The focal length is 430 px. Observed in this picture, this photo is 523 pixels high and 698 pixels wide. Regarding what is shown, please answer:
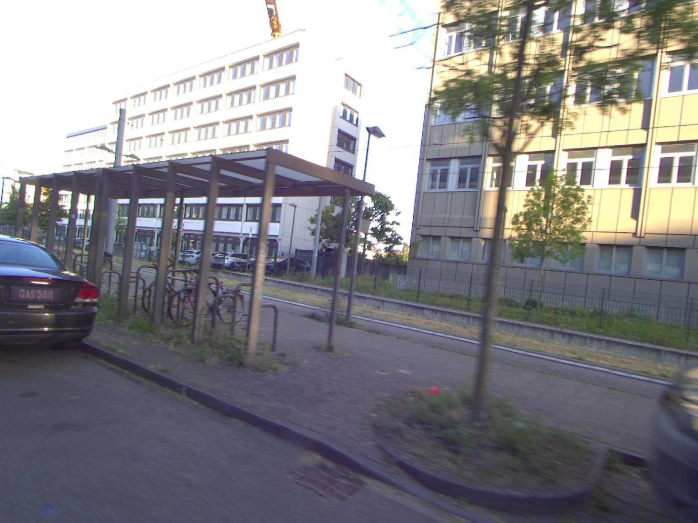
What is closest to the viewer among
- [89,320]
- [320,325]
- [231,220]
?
[89,320]

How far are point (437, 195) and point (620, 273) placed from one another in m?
12.0

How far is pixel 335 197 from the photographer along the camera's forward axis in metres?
8.05

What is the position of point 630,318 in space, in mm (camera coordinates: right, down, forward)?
(12869, 2526, 20275)

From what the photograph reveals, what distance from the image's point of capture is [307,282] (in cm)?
2662

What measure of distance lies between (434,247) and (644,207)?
12.3 metres

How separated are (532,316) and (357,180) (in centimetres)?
1532

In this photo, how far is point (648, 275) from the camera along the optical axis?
76.8 feet

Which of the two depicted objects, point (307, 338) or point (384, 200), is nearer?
point (307, 338)

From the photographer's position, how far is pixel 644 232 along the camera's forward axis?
23.4 meters

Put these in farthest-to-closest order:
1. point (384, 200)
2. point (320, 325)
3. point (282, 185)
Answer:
point (384, 200) > point (320, 325) > point (282, 185)

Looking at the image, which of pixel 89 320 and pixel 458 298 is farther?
pixel 458 298

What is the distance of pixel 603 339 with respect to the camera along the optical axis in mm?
14886

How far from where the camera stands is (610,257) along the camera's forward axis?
81.1 ft

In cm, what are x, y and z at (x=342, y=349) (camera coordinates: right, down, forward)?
(-11, 142, 719)

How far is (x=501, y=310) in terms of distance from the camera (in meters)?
4.09

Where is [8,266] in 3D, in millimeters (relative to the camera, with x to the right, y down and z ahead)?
(-3930, 54, 4811)

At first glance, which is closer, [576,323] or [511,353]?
[511,353]

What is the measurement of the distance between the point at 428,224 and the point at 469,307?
34.3 ft

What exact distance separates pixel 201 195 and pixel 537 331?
12.2 m

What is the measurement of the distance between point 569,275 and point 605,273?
5.80ft

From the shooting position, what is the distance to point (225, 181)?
7.85 m

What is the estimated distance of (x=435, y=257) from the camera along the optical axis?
30567 millimetres
